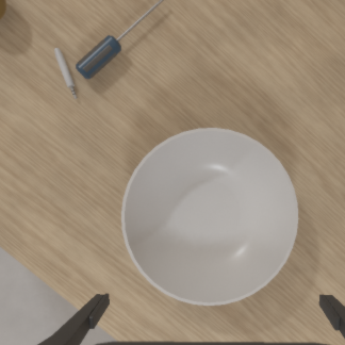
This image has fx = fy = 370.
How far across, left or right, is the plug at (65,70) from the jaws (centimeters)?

15.6 centimeters left

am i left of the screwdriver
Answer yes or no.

no

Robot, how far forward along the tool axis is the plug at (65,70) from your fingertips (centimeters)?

approximately 24.1 centimeters

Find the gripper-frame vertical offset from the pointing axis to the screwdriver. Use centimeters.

16.0 centimeters up

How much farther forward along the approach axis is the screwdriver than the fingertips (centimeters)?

approximately 23.6 centimeters

